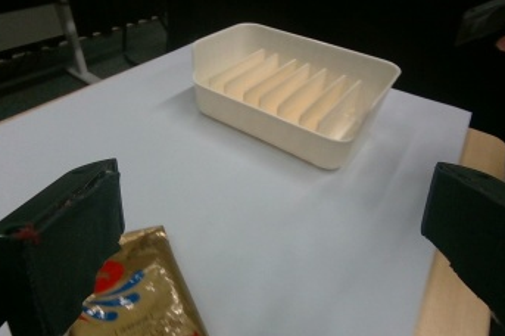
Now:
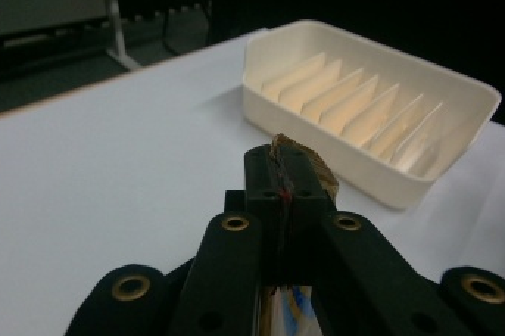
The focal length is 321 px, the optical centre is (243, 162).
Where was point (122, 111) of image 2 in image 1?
[89, 116]
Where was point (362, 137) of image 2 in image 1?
[295, 114]
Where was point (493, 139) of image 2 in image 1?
[409, 106]
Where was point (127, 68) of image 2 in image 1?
[88, 83]
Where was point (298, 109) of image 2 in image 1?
[241, 97]
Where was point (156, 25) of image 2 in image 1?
[116, 40]
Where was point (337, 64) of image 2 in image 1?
[275, 57]
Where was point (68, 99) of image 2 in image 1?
[37, 111]
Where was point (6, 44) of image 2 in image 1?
out of view
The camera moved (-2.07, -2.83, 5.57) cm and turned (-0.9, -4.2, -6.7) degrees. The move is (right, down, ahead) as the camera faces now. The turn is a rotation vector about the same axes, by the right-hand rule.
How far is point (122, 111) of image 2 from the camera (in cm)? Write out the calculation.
Match in image 1: (89, 116)
Lens distortion: small
Corrected for the turn = (89, 116) rotated by (0.9, 4.2, 6.7) degrees = (123, 97)
Parallax in y = 97 − 111 = -14 px
Pixels from centre = 97 − 162 = -65 px
Depth = (focal length × move down − pixels from centre × move ahead) / parallax = (321 × (-2.83) − (-65) × 5.57) / (-14) = (-908.43 − (-362.05)) / (-14) = -546.38 / (-14) = 39.0 cm
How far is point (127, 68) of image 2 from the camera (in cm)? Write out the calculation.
Match in image 1: (88, 83)
Lens distortion: small
Corrected for the turn = (88, 83) rotated by (0.9, 4.2, 6.7) degrees = (126, 64)
Parallax in y = 64 − 68 = -4 px, too small to triangulate
Depth ≈ 169.1 cm
